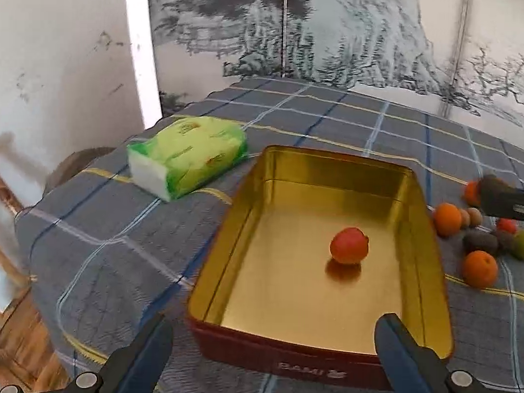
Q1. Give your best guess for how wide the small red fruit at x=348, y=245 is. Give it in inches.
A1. 1.4 inches

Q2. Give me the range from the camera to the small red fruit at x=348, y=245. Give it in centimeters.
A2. 25.8 centimeters

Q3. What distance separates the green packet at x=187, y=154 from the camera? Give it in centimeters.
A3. 32.4 centimeters

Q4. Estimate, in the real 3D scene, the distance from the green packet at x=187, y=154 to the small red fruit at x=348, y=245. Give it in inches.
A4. 8.0 inches

